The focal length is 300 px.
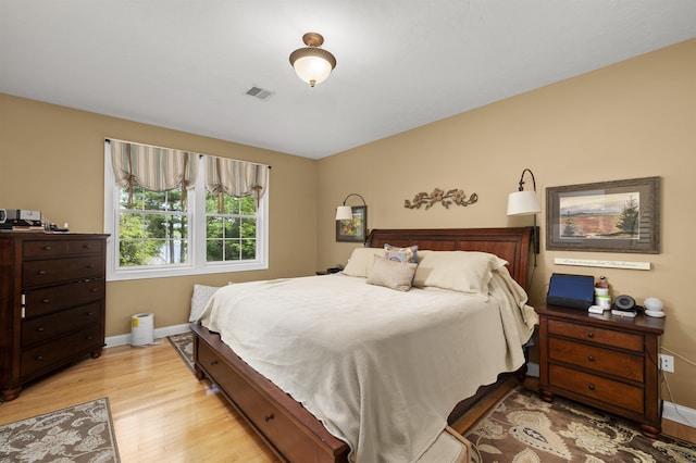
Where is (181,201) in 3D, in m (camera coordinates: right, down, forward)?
(-2.18, -0.39, 3.98)

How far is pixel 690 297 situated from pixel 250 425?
3.04m

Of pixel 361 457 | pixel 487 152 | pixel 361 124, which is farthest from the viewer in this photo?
pixel 361 124

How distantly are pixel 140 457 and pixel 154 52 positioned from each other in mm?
2680

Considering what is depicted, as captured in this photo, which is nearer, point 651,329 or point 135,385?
point 651,329

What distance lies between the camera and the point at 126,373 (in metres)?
2.78

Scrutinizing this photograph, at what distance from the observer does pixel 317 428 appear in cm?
134

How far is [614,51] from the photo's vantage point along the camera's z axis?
2.24 m

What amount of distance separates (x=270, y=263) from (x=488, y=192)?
10.6 feet

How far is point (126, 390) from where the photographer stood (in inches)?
97.8

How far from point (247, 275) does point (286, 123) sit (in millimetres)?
2267

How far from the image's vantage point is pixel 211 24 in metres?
1.96

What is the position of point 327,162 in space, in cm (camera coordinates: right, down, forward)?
(-34, -117, 515)

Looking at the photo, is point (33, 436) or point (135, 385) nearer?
point (33, 436)

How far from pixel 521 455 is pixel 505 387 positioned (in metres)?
0.87

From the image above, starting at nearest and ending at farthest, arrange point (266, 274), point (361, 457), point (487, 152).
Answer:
1. point (361, 457)
2. point (487, 152)
3. point (266, 274)

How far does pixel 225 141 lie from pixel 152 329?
258 cm

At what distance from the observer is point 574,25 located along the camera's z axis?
196 centimetres

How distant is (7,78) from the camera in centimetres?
262

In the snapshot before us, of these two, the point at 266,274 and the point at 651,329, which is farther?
the point at 266,274

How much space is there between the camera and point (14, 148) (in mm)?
2932

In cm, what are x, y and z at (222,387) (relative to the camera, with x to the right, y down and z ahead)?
(-93, 115, 225)

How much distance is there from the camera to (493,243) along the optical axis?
2988mm
